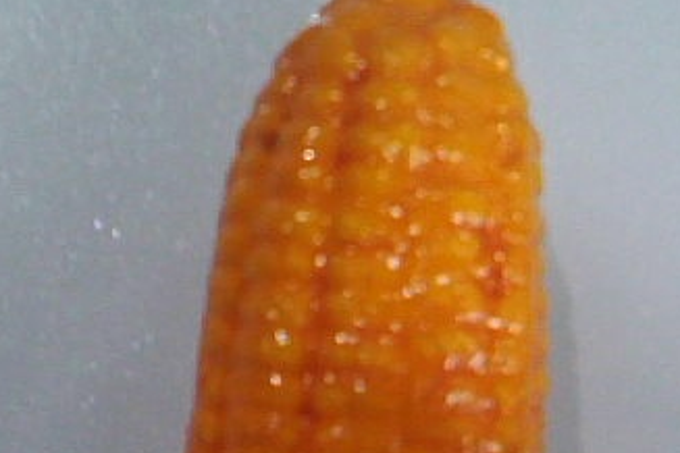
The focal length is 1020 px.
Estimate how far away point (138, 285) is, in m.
0.15
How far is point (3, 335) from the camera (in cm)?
15.0
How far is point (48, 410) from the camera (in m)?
0.15
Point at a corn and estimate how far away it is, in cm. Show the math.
Position in the image: (360, 439)
Edge pixels: (196, 393), (544, 443)
Span in pixels = √((544 - 196)² + (443 - 393)²) = 352 px
Real span ≈ 3.6 cm
Depth = focal length · real span / span in pixels = 1020 · 3.6 / 352 = 10.4 cm
